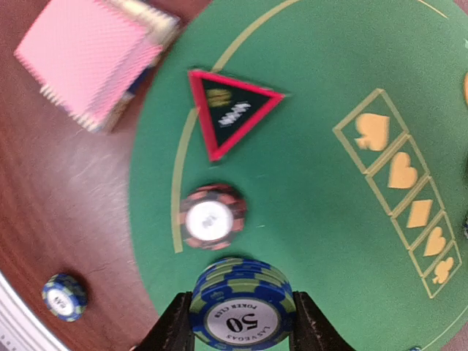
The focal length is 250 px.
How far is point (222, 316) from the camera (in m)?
0.08
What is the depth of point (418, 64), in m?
0.16
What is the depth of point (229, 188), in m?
0.16
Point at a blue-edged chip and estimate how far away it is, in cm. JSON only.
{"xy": [63, 296], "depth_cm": 15.2}
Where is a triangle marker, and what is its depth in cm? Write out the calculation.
Position in the image: (232, 105)
Endpoints: (199, 116), (284, 95)
Size in pixels = √((284 − 199)² + (116 − 95)²) = 88 px
Physical size ≈ 5.6 cm
Depth = focal length × physical size ÷ size in pixels = 250 × 5.6 ÷ 88 = 15.9 cm
